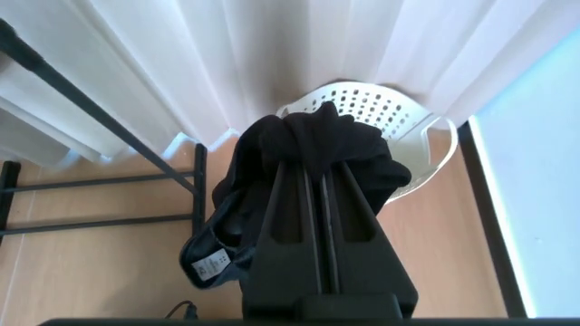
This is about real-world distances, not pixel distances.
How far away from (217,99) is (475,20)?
0.710 metres

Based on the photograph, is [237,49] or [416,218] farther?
[416,218]

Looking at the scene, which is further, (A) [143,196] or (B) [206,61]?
(A) [143,196]

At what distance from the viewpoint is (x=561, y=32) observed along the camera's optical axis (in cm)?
64.3

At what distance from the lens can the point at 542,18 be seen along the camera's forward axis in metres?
0.620

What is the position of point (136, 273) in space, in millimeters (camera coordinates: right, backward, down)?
(-526, -1015, 387)

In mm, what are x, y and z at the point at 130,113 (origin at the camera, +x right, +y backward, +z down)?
(-480, -897, -150)

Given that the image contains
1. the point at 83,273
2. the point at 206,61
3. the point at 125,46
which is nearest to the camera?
the point at 125,46

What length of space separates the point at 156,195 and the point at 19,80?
546 millimetres

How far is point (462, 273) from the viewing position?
3.233ft

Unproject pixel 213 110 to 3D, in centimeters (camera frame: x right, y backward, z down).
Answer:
(-24.9, -99.0, -17.6)

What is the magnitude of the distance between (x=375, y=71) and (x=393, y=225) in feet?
1.826

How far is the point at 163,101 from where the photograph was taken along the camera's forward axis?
80.1cm

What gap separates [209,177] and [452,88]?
87.5 centimetres

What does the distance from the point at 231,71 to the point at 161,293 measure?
77.8cm

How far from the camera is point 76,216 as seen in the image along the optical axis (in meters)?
1.093

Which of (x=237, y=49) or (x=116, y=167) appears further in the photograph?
(x=116, y=167)

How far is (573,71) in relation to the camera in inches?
26.51

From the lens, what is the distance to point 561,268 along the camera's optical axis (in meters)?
0.748

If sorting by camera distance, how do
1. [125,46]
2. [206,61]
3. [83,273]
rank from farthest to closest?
[83,273]
[206,61]
[125,46]

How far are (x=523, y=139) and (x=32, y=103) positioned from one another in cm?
135.9

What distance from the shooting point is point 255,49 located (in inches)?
26.94

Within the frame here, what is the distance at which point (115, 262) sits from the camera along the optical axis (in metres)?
1.030
